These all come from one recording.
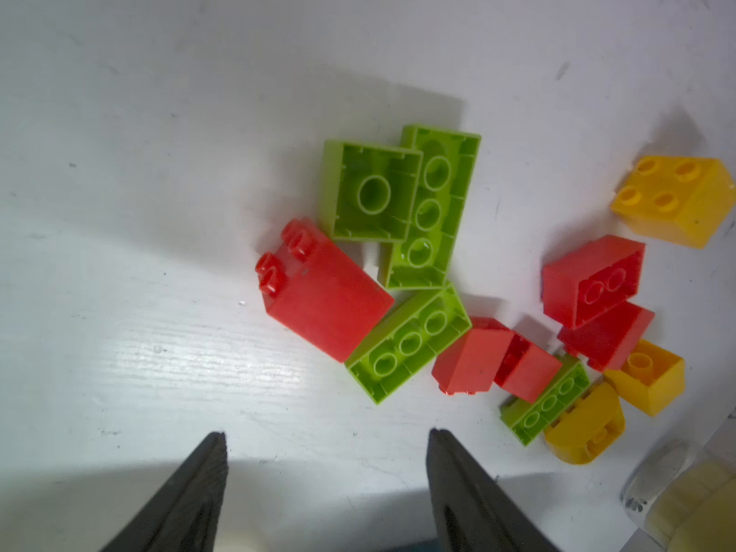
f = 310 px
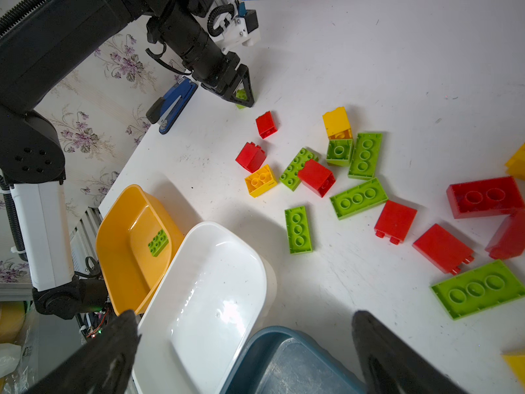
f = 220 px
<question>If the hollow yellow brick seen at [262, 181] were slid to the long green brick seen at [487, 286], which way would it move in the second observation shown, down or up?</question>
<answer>down</answer>
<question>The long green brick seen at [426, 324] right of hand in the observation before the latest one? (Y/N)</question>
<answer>Y.</answer>
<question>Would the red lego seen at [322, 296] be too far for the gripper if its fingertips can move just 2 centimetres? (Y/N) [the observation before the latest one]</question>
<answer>Y.</answer>
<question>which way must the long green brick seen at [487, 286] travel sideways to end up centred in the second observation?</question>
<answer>left</answer>
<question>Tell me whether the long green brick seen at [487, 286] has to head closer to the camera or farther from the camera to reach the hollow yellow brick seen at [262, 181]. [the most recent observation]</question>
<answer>farther</answer>
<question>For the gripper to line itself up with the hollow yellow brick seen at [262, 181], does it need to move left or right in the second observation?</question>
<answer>right</answer>
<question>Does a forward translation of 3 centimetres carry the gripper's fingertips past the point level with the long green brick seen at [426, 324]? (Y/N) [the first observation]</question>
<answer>N.</answer>
